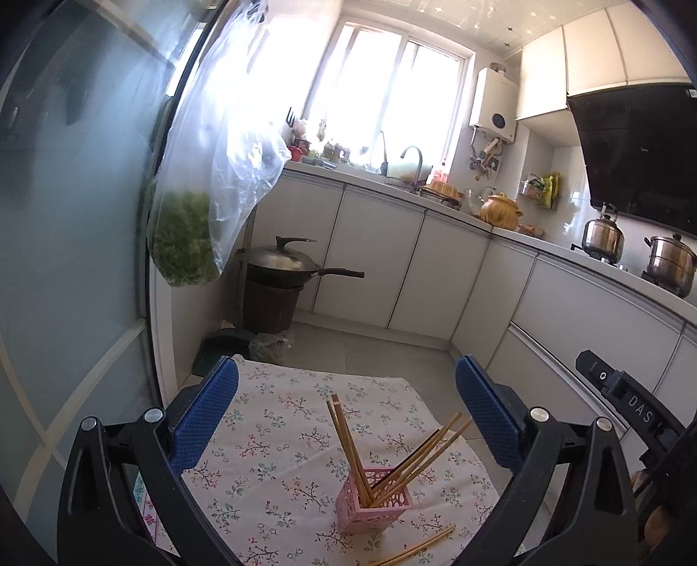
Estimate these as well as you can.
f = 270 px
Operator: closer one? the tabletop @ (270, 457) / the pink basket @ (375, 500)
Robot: The pink basket is in front.
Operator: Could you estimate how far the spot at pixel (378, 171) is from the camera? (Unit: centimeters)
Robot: Looks like 169.6 cm.
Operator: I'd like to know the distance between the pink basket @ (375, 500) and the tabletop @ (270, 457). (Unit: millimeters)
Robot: About 190 mm apart.
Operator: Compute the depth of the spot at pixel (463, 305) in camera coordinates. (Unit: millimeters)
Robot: It's 1404 mm away.
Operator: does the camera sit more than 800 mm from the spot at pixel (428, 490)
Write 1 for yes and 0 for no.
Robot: 0
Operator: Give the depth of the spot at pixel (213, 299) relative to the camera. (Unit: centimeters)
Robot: Approximately 93.4 cm.
